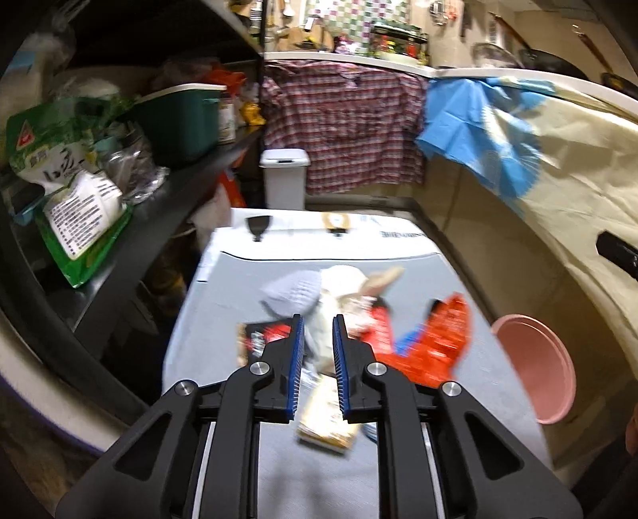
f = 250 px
Locate a red snack wrapper and estimate the distance from the camera (inches). column 434, row 343, 8.6 inches
